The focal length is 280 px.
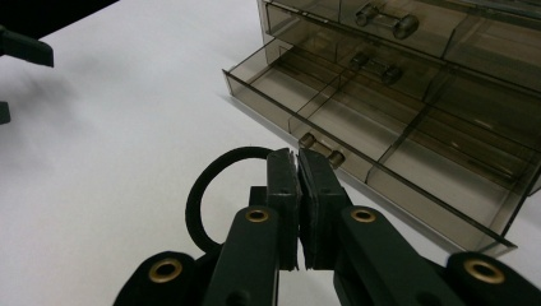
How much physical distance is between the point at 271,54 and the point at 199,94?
0.082 metres

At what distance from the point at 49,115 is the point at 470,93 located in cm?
37.6

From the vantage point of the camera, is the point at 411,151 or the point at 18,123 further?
the point at 18,123

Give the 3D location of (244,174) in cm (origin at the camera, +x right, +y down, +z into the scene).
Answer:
(-2.0, 1.7, 21.8)

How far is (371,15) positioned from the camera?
16.5 cm

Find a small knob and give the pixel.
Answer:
(322, 149)

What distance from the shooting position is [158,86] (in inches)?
11.70

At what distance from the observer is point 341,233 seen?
6.9 cm

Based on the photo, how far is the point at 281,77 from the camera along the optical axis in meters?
0.276

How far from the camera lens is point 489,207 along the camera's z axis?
17.8 centimetres

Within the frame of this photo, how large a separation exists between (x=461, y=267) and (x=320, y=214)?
1.27 inches

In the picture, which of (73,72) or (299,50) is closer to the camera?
(299,50)

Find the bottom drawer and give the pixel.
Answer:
(383, 147)

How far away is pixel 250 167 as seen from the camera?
0.220 metres

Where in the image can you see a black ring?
[211,191]

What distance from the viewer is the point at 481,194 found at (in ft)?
0.601

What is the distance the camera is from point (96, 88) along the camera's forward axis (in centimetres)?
31.0

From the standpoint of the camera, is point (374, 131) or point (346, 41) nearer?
point (346, 41)

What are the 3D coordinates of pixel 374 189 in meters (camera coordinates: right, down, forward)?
(0.072, 0.025, 0.191)

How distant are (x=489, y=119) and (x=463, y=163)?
43 millimetres
